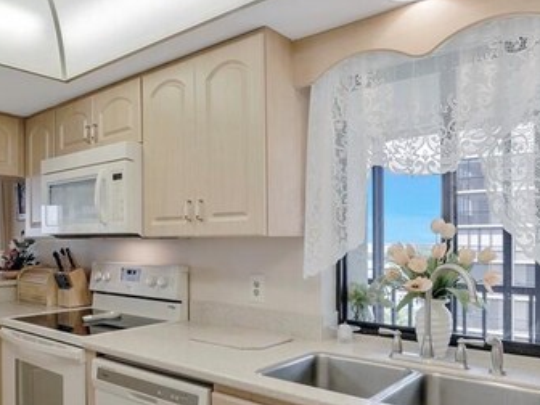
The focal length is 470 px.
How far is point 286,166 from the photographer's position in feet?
6.52

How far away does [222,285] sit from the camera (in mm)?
2330

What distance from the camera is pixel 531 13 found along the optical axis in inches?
64.3

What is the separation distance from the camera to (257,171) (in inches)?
74.6

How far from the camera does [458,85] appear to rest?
1.74 meters

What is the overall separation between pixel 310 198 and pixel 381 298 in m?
0.51

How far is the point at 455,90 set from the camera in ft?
5.77

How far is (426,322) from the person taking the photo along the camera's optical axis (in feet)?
5.78

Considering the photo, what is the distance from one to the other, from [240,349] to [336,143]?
0.90 metres

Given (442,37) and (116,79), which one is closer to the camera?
(442,37)

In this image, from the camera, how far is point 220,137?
2.01 meters

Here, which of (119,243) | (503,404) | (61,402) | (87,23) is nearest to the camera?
(503,404)

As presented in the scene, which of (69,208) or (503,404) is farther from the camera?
(69,208)

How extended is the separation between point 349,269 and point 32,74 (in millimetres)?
1804

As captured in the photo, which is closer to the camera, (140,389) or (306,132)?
(140,389)

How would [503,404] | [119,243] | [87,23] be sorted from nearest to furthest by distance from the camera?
[503,404] < [87,23] < [119,243]

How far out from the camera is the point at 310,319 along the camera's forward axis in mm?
2051

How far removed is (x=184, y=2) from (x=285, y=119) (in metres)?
0.62

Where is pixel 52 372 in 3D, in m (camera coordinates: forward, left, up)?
(1.94, 0.97, -0.75)

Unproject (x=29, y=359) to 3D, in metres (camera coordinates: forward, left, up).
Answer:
(2.04, 1.13, -0.74)

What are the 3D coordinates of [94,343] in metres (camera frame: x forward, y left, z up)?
(1.81, 0.72, -0.57)

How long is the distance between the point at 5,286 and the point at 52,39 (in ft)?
5.41

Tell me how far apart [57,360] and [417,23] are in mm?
1929
